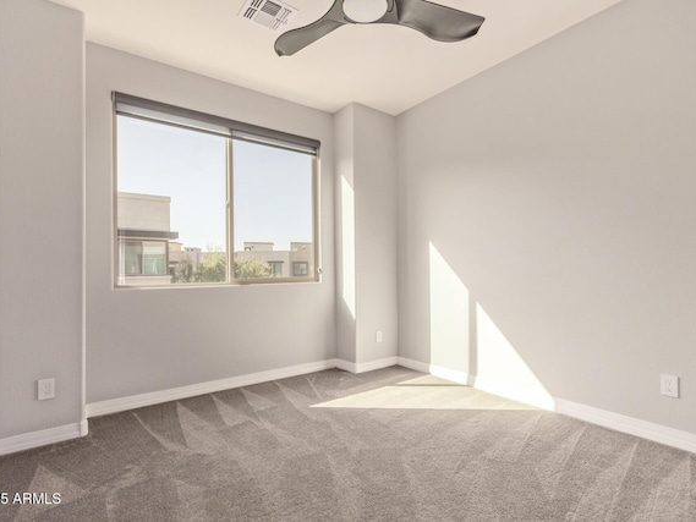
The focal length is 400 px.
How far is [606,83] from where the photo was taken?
244 cm

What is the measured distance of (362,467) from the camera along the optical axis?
2020 millimetres

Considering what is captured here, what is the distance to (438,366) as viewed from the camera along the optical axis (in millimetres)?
3631

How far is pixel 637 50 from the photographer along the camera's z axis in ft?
7.51

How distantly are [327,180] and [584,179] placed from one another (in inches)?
91.0

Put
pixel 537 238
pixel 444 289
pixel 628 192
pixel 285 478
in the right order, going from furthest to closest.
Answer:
1. pixel 444 289
2. pixel 537 238
3. pixel 628 192
4. pixel 285 478

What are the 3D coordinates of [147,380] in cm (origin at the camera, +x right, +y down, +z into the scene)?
(-148, 89, 300)

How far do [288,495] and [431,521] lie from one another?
0.64 m

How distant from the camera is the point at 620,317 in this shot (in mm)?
2366

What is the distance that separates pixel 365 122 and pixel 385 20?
5.53 ft

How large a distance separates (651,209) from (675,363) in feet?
2.90

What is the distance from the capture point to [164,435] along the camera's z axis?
245cm

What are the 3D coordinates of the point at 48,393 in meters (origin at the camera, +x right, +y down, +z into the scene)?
(-1.75, 0.77, 2.40)

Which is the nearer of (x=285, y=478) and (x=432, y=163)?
(x=285, y=478)

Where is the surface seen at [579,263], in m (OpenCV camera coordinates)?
(1.55, 0.02, 2.57)

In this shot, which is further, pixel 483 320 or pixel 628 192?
pixel 483 320

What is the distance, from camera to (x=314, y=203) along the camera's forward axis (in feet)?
13.2

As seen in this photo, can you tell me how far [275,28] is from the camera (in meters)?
2.68

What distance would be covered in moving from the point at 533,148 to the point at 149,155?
2.91 m

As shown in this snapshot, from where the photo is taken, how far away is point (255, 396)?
10.3 ft

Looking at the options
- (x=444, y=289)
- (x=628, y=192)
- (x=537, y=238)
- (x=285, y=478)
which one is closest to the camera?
(x=285, y=478)

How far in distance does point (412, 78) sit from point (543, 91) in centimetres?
108
